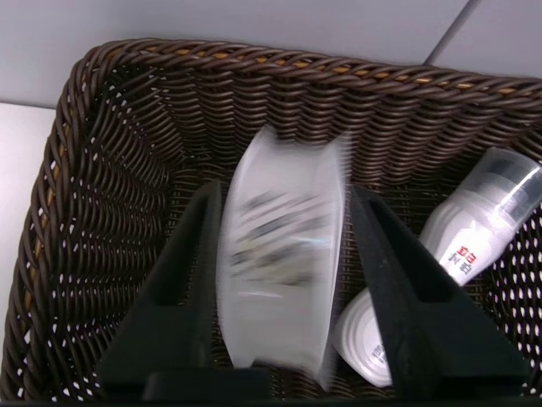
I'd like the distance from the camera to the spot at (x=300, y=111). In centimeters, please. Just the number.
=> 21.5
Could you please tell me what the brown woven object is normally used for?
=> Holding or storing things
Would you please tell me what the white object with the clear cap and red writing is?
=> It is a white bottle with a clear cap.
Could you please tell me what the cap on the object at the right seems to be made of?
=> It seems to be made of clear plastic.
